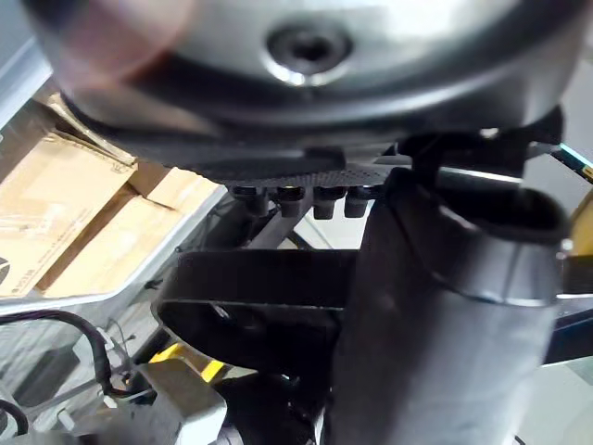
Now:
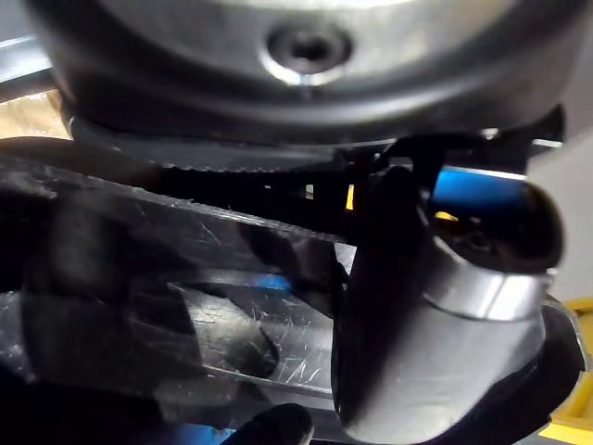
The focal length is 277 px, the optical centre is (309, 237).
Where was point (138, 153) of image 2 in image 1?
on the gripper
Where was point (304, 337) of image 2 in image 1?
hidden
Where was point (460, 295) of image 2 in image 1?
moved
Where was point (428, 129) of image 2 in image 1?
on the gripper
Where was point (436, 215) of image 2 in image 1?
moved
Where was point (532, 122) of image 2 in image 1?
on the gripper
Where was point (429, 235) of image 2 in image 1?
on the gripper
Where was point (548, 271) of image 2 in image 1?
on the gripper
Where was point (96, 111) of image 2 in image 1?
on the gripper
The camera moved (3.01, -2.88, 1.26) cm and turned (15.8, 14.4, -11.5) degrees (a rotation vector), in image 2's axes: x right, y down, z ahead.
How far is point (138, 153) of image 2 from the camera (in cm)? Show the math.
Match in image 1: it moves with the camera, so can't triangulate
Depth by eye ≈ 5.9 cm
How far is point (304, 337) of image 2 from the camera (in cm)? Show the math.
Match in image 1: hidden, so can't triangulate
Depth by eye ≈ 14.9 cm
